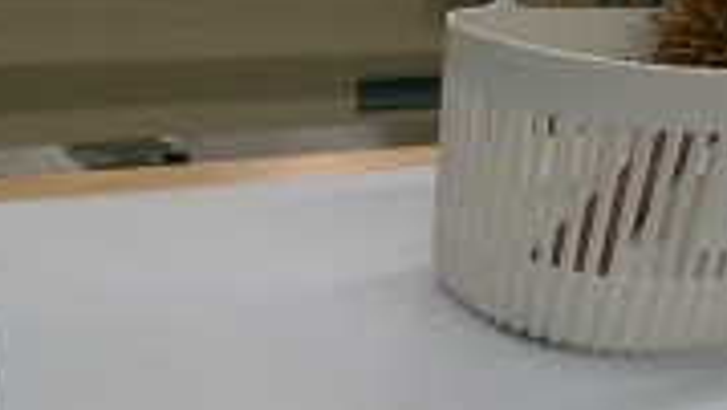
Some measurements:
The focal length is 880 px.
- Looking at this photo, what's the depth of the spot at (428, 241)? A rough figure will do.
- About 40 centimeters.
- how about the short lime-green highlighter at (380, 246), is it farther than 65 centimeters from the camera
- No short lime-green highlighter in view, so I can't say.
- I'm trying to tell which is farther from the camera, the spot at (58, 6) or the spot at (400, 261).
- The spot at (58, 6).
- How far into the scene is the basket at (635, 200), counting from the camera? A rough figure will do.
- About 28 centimeters.
